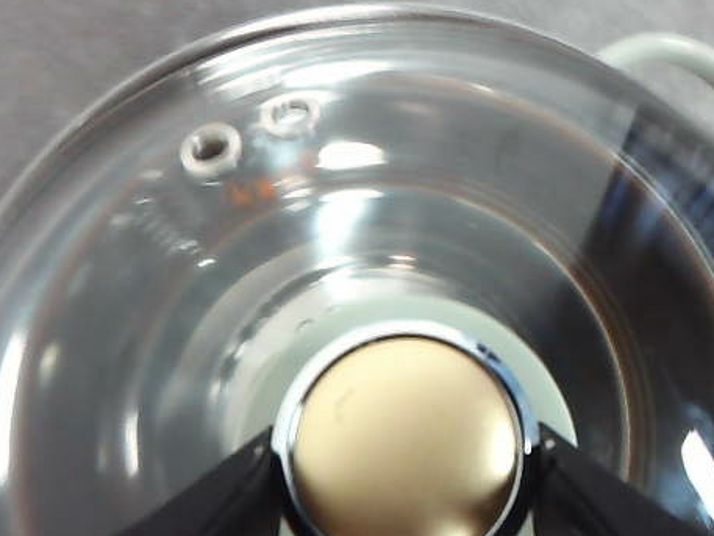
pixel 289,186 range from camera:
18.0 cm
nearer the camera, pixel 475,318 or pixel 255,194:
Pixel 475,318
nearer to lens (pixel 355,132 / pixel 152,518):
Pixel 152,518
range pixel 475,318 to pixel 255,194:
7.2 cm
extra depth of pixel 17,44 over pixel 405,136:
19.6 cm
